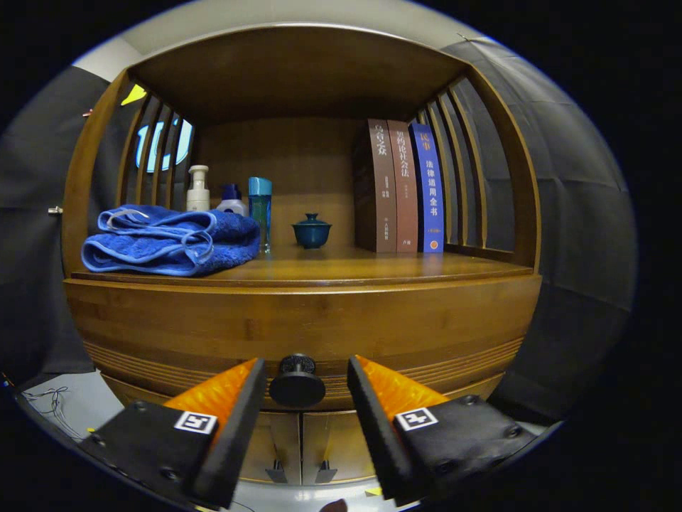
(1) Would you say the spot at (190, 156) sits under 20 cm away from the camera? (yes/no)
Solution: No.
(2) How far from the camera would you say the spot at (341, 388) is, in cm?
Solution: Looks like 16.2 cm.
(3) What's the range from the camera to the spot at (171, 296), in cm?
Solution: Its depth is about 13.8 cm.
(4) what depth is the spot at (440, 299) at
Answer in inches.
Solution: Around 6.9 in.
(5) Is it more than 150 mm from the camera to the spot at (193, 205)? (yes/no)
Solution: Yes.
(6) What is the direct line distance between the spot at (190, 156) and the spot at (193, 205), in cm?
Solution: Close to 21.0 cm.
